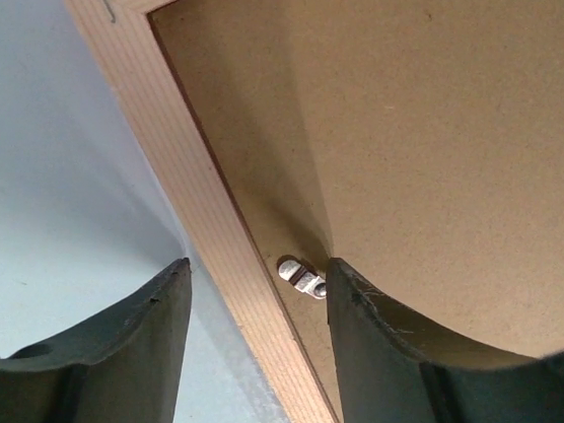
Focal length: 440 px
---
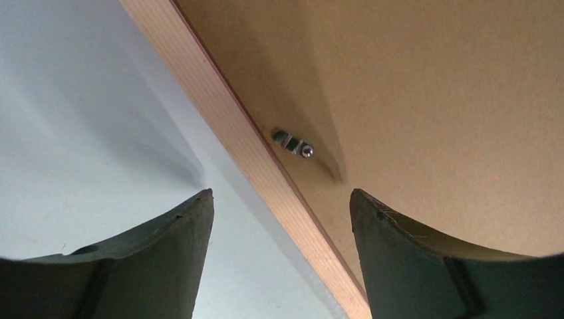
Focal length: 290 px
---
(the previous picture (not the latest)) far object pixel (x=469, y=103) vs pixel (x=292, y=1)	pixel (x=469, y=103)
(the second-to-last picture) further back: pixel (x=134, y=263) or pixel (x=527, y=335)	pixel (x=527, y=335)
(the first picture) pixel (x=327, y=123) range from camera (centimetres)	14.0
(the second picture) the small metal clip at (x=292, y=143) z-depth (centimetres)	14.9
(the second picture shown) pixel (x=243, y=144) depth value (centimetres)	13.5
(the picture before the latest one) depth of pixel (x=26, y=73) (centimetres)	11.6
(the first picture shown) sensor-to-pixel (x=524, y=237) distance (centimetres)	18.8
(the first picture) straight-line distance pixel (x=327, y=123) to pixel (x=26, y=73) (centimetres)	8.8
